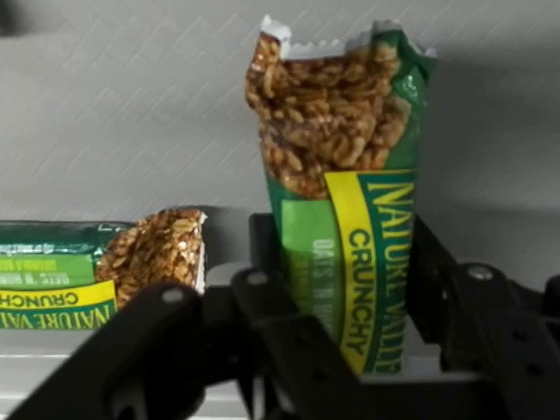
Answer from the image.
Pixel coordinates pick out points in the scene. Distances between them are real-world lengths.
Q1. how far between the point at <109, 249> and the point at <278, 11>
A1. Roughly 10.3 centimeters

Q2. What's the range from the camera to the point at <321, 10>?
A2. Roughly 18.9 centimeters

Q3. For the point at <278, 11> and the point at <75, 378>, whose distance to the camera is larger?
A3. The point at <278, 11>

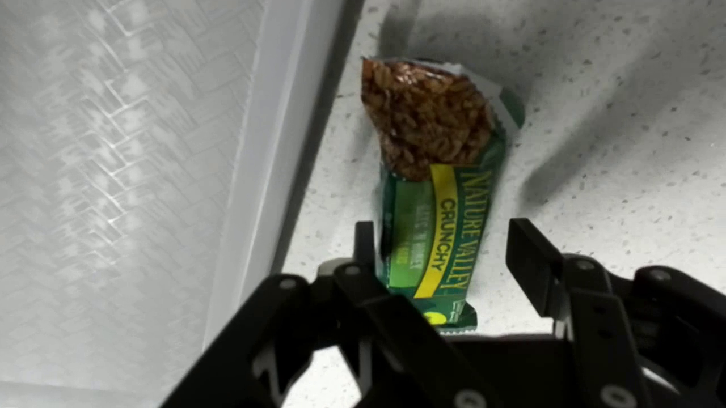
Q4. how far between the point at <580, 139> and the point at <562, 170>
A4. Roughly 1.5 centimeters

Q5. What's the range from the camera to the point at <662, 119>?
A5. Roughly 16.1 centimeters

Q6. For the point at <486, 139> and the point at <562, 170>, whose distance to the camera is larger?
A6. The point at <562, 170>

